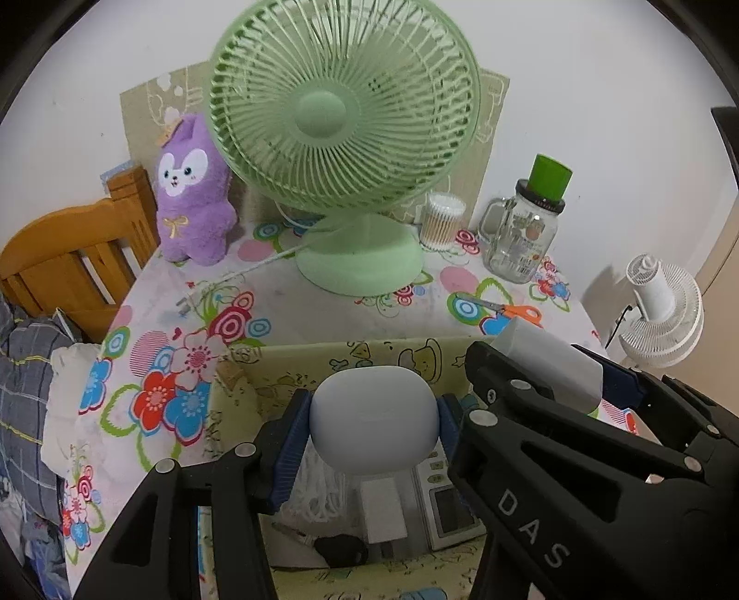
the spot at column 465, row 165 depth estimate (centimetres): 39
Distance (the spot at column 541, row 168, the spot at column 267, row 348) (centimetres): 35
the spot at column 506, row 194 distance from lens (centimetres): 42
